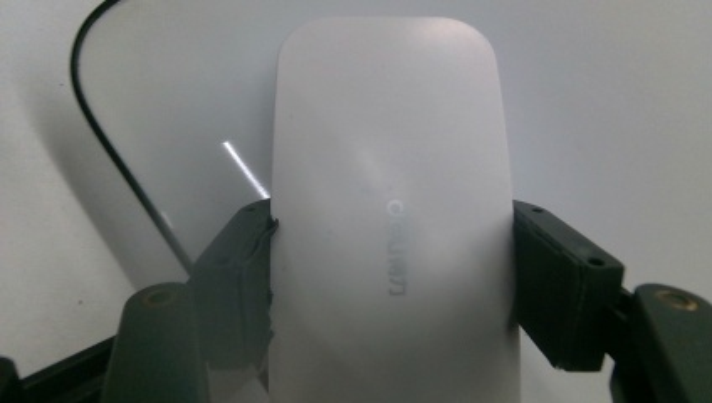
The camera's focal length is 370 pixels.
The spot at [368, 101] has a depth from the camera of 9 centimeters.
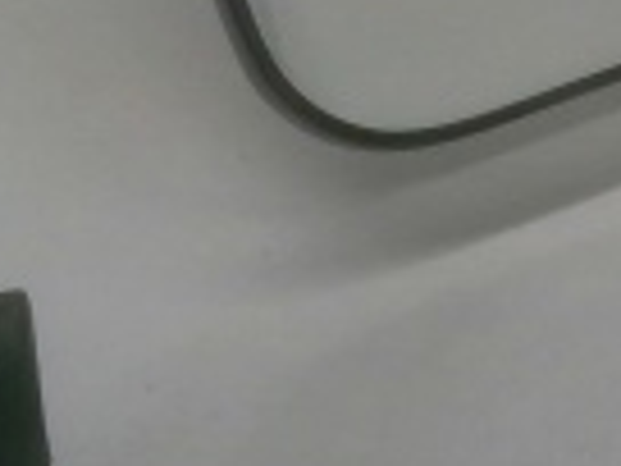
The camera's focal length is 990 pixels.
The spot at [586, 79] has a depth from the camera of 20 centimeters.
